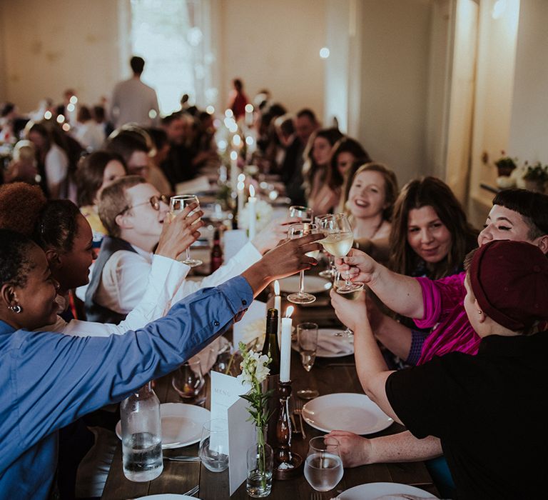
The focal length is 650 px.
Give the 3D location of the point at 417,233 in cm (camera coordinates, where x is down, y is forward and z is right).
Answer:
(-7, 254, 56)

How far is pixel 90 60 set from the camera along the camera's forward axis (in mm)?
13688

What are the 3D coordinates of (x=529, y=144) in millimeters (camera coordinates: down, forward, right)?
(-587, 3605, 1424)

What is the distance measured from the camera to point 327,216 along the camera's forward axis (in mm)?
1821

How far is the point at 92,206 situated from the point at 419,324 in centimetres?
199

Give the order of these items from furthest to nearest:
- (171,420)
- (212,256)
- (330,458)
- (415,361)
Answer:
(212,256) → (415,361) → (171,420) → (330,458)

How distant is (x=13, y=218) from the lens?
6.06 feet

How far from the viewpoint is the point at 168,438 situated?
170 centimetres

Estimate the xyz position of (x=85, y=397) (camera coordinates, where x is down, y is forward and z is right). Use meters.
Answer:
(0.31, 1.37, -0.40)

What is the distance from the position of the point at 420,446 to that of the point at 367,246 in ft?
4.99

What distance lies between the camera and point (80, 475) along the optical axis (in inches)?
73.5

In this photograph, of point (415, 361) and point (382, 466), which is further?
point (415, 361)

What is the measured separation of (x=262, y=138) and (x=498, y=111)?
5851mm

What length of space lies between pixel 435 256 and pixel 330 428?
1038mm

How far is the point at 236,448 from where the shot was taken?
1.44 m

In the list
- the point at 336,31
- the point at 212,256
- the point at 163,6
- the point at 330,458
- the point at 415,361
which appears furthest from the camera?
the point at 163,6

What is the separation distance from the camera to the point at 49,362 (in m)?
1.36

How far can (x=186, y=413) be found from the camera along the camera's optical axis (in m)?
1.85

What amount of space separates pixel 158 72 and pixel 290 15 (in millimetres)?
3130

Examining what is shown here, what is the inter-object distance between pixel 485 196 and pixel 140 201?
294cm

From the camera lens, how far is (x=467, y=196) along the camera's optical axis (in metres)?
5.08

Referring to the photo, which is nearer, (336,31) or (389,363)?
(389,363)
